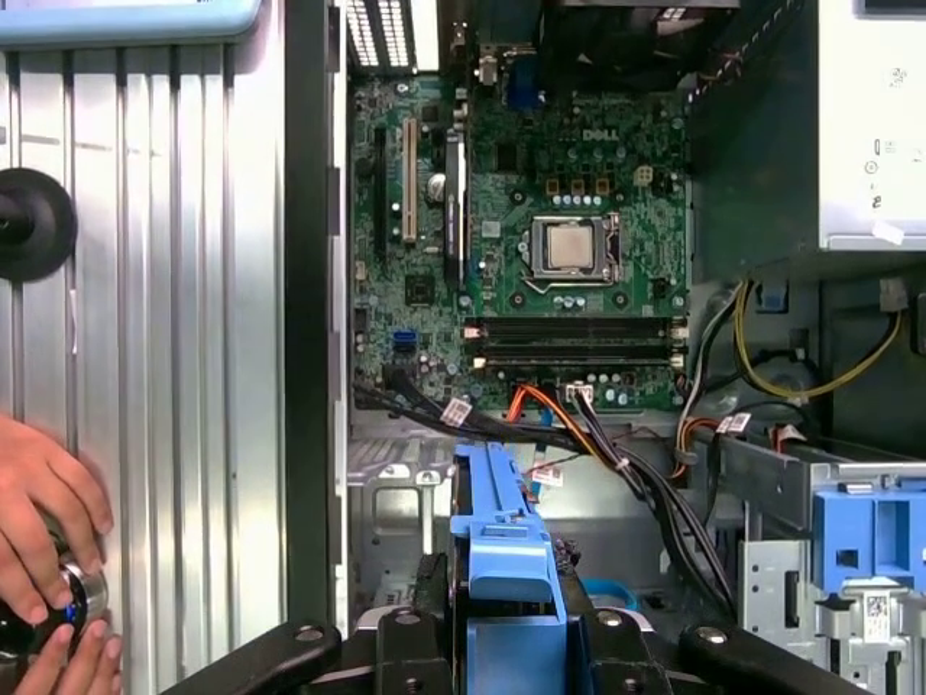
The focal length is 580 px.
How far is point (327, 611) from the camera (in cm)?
26.2
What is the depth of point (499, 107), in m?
0.418
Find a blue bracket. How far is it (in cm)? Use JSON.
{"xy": [515, 655], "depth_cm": 11.9}
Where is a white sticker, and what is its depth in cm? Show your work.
Pixel: (876, 601)
Edge pixels: (876, 592), (876, 642)
Size in pixels = 642 - 592 = 50 px
Physical size ≈ 2.5 cm
Distance = focal length · physical size / size in pixels = 580 · 2.5 / 50 = 29.0 cm
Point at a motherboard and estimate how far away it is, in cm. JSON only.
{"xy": [518, 220], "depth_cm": 41.7}
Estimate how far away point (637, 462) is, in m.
0.368
